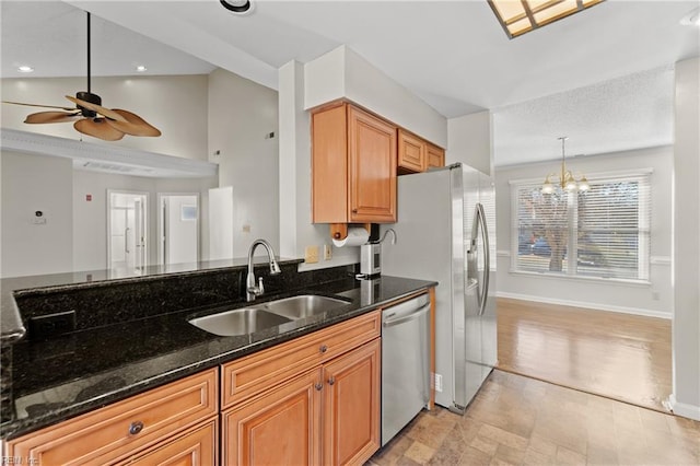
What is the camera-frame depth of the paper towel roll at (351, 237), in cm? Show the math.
Edge pixels: (331, 238), (369, 236)
Physical size parallel to the image plane ≈ 28.7 cm
Size in the image = sqrt((369 - 331)^2 + (238 - 236)^2) = 38 px
Focal length ≈ 320 px
Distance = focal length * physical size / size in the image = 320 * 28.7 / 38 = 241.7 cm
